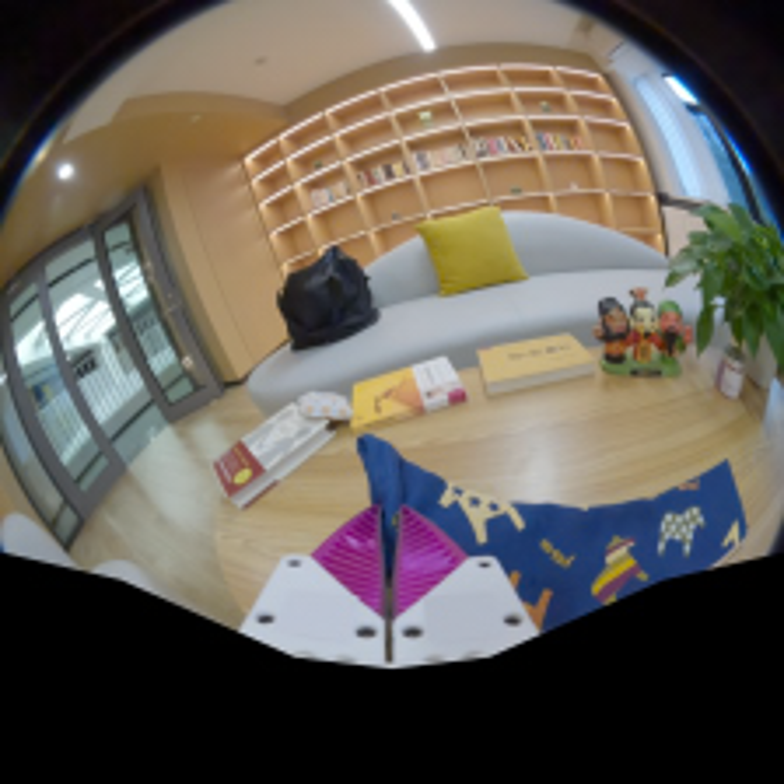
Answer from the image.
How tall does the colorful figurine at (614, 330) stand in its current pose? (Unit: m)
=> 0.119 meters.
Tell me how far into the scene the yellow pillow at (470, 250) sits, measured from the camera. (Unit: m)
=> 1.202 meters.
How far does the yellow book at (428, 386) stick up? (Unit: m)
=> 0.027 meters.
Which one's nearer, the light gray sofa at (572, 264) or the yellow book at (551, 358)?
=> The yellow book.
